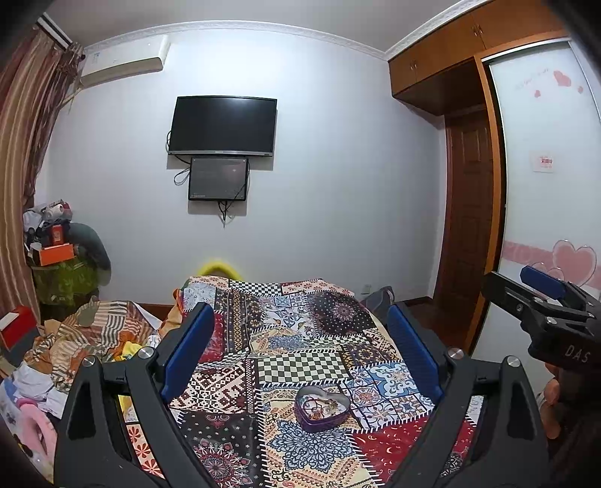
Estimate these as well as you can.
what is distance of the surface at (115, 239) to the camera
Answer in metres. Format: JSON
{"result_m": 1.300}

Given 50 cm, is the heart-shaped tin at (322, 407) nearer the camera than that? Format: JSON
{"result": true}

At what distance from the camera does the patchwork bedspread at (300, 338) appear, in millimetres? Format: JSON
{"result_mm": 675}

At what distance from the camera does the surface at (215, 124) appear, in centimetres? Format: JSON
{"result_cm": 133.2}

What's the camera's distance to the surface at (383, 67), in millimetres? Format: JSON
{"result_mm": 1638}

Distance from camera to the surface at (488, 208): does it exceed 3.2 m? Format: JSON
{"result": false}

